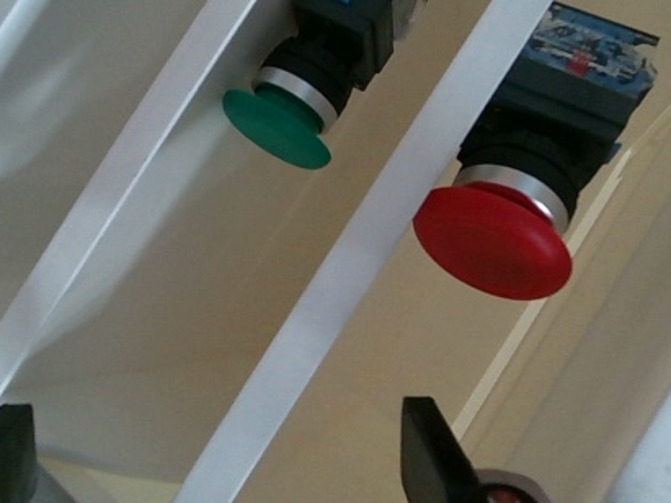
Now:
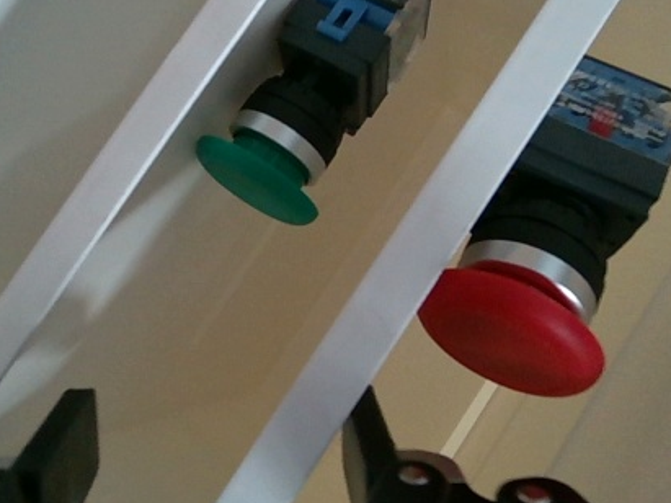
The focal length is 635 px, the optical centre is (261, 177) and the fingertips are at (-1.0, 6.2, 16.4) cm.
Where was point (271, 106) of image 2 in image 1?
[287, 63]
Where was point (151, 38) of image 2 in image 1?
[179, 13]
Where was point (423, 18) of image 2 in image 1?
out of view
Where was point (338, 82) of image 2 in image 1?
[346, 40]
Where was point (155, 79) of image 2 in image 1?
[184, 39]
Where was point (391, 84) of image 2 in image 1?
[396, 42]
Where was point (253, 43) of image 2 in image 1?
[270, 7]
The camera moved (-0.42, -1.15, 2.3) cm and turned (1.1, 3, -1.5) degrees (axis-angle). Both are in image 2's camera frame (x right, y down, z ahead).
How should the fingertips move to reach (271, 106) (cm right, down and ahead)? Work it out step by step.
Match in image 1: (287, 63)
Lens distortion: small
Corrected for the turn = (287, 63) rotated by (-1.1, -3, 1.5) degrees = (257, 76)
Shift in y = 76 - 106 = -30 px
Pixels from centre = 76 - 177 = -101 px
Depth = (focal length * move down - pixels from centre * move ahead) / shift = (635 * (-1.15) - (-101) * 2.3) / (-30) = (-730.25 - (-232.3)) / (-30) = -497.95 / (-30) = 16.6 cm
Right of the camera = (x - centre x) * depth / focal length = (271 - 261) * 16.6 / 635 = 0.3 cm
Down from the camera = (y - centre y) * depth / focal length = (106 - 177) * 16.6 / 635 = -1.9 cm
From the fingertips = (right, down, depth) - fingertips = (0.3, -1.9, 16.6) - (-1.0, 6.2, 16.4) = (1.3, -8.1, 0.2) cm
Would the fingertips close on that exact spot? no
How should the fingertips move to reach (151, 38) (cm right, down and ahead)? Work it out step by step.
Match in image 1: (179, 13)
Lens distortion: small
Corrected for the turn = (179, 13) rotated by (-1.1, -3, 1.5) degrees = (150, 22)
Shift in y = 22 - 38 = -16 px
Pixels from centre = 22 - 177 = -155 px
Depth = (focal length * move down - pixels from centre * move ahead) / shift = (635 * (-1.15) - (-155) * 2.3) / (-16) = (-730.25 - (-356.5)) / (-16) = -373.75 / (-16) = 23.4 cm
Right of the camera = (x - centre x) * depth / focal length = (151 - 261) * 23.4 / 635 = -4.1 cm
Down from the camera = (y - centre y) * depth / focal length = (38 - 177) * 23.4 / 635 = -5.1 cm
From the fingertips = (right, down, depth) - fingertips = (-4.1, -5.1, 23.4) - (-1.0, 6.2, 16.4) = (-3.1, -11.3, 7.0) cm
Would the fingertips close on that exact spot? no
